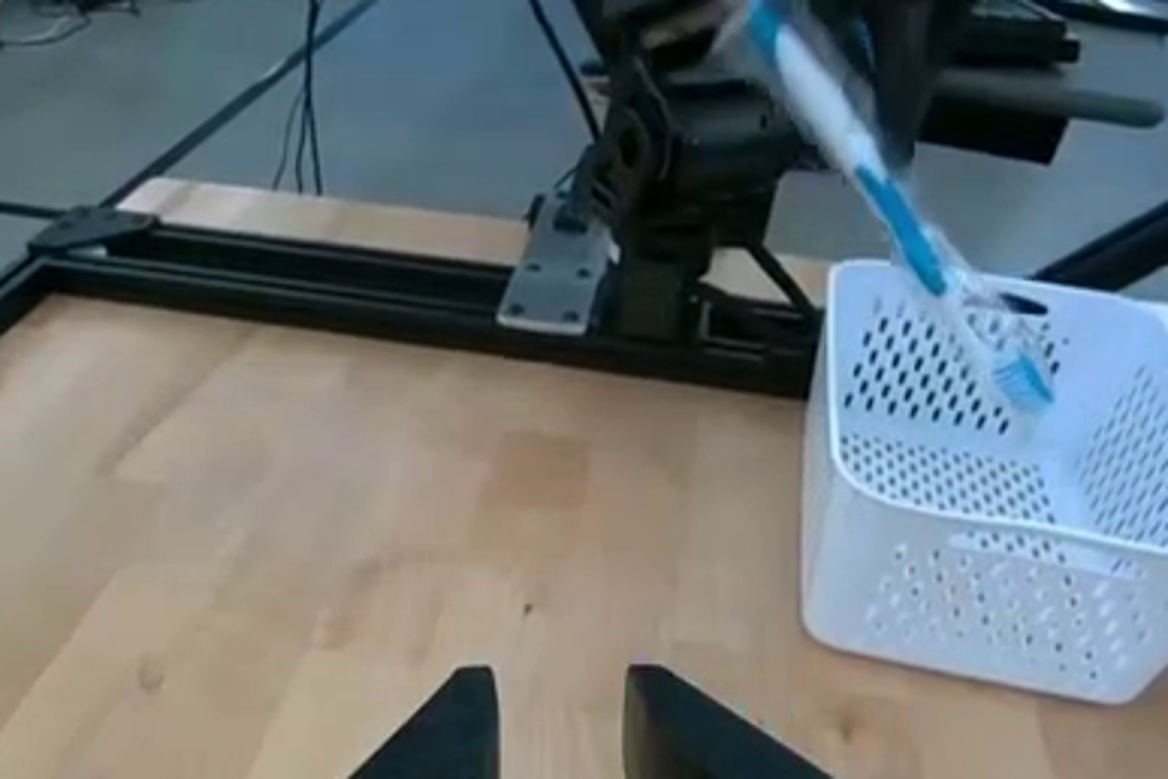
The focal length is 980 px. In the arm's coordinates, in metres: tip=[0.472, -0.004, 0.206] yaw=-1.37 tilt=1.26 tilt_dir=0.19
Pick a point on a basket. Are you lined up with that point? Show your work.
Basket: at (1030, 554)
Spot straight below the gripper: below the image
Gap right in the image ~ 0.185 m
Gap up in the image ~ 0.180 m
Image right, in the arm's axes = (cos(yaw), sin(yaw)) = (cos(-1.37), sin(-1.37)) = (0.199, -0.980)
Image up, in the arm's axes = (-sin(yaw), cos(yaw)) = (0.980, 0.199)
Move = gap right * image right + gap up * image up = 0.185 * (0.199, -0.980) + 0.180 * (0.980, 0.199) = (0.213, -0.145) m
Goal = tip + move = (0.472, -0.004) + (0.213, -0.145) = (0.685, -0.149) m
Length of the move = sqrt(0.213**2 + (-0.145)**2) = 0.258 m
Lined up (within 0.02 m)? 0.258 >= 0.02, so no
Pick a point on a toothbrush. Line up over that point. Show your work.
Toothbrush: at (762, 34)
Spot straight below the gripper: below the image
Gap right in the image ~ 0.082 m
Gap up in the image ~ 0.265 m
Image right, in the arm's axes = (cos(yaw), sin(yaw)) = (cos(-1.37), sin(-1.37)) = (0.199, -0.980)
Image up, in the arm's axes = (-sin(yaw), cos(yaw)) = (0.980, 0.199)
Move = gap right * image right + gap up * image up = 0.082 * (0.199, -0.980) + 0.265 * (0.980, 0.199) = (0.276, -0.028) m
Goal = tip + move = (0.472, -0.004) + (0.276, -0.028) = (0.748, -0.032) m
Length of the move = sqrt(0.276**2 + (-0.028)**2) = 0.277 m
Lined up to begin with (within 0.02 m)? 0.277 >= 0.02, so no
